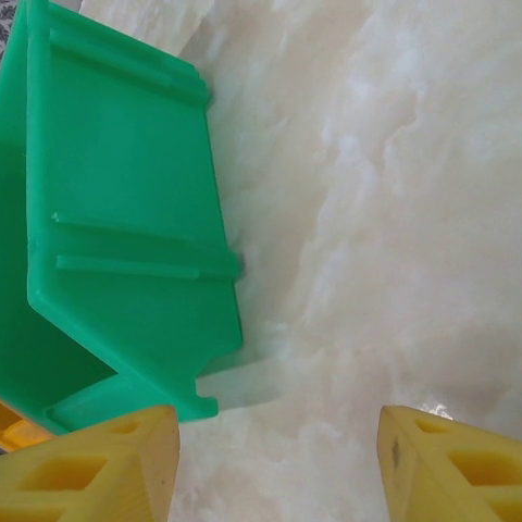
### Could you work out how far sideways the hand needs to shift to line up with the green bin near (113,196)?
left 5.7cm

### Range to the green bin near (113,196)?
15.0cm

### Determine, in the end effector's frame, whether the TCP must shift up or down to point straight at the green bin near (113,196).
up

